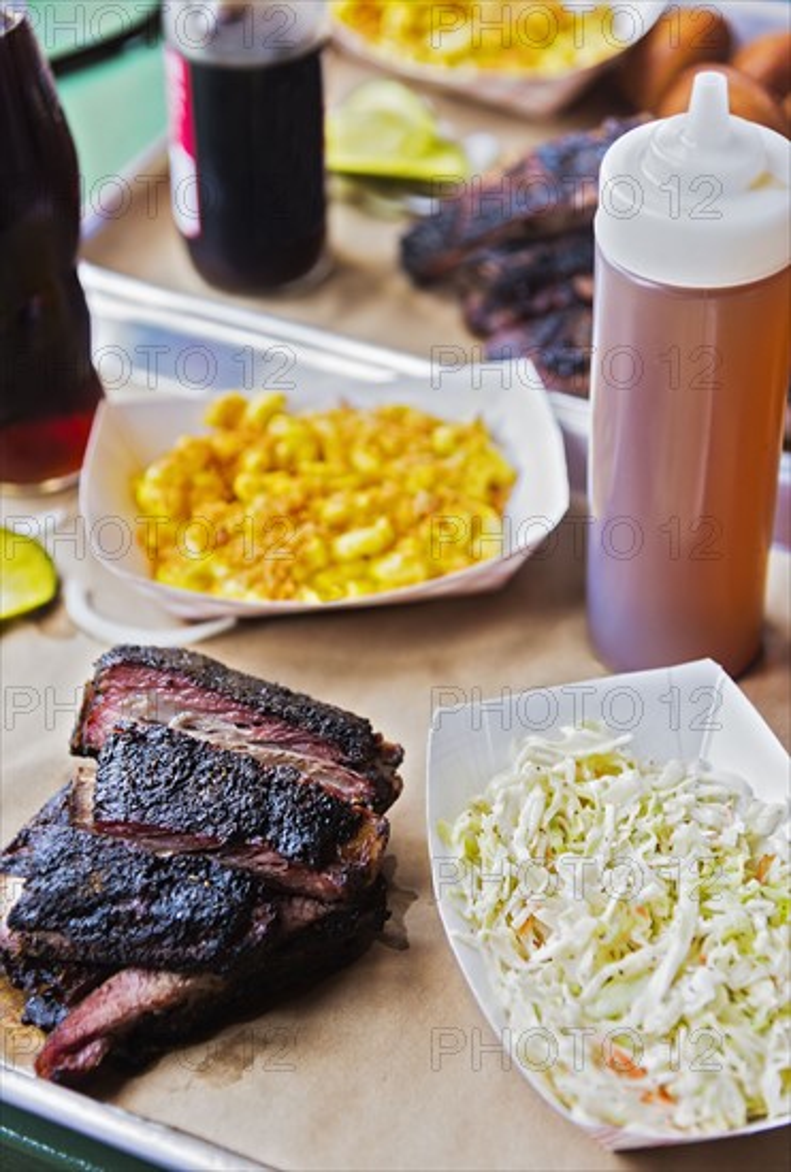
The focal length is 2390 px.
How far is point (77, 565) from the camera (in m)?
0.798
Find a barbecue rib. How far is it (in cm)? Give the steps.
Pixel: (199, 998)
Opposite edges: (37, 1062), (382, 921)
Size in the image = sqrt((382 - 37)**2 + (1062 - 921)**2) = 373 px
True size ~ 10.0 cm
Depth = focal length * true size / size in the image = 2390 * 10.0 / 373 = 64.1 cm
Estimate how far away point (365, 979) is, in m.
0.669
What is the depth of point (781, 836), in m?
0.658
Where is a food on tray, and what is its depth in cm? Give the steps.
Pixel: (318, 501)
Opposite edges: (143, 514), (510, 484)
Size in the image = sqrt((510 - 143)**2 + (514 - 484)**2) = 368 px
True size ~ 11.9 cm
Depth = focal length * true size / size in the image = 2390 * 11.9 / 368 = 77.3 cm
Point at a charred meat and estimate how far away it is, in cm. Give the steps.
Pixel: (231, 706)
Opposite edges: (94, 676), (401, 757)
Size in the image = sqrt((401 - 94)**2 + (757 - 676)**2) = 318 px
True size ~ 9.2 cm
Depth = focal length * true size / size in the image = 2390 * 9.2 / 318 = 69.1 cm
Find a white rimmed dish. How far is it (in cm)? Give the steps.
Pixel: (442, 397)
Opposite edges: (79, 499), (561, 457)
Size in the image = sqrt((561 - 79)**2 + (499 - 457)**2) = 484 px
True size ~ 16.1 cm
Depth = focal length * true size / size in the image = 2390 * 16.1 / 484 = 79.5 cm
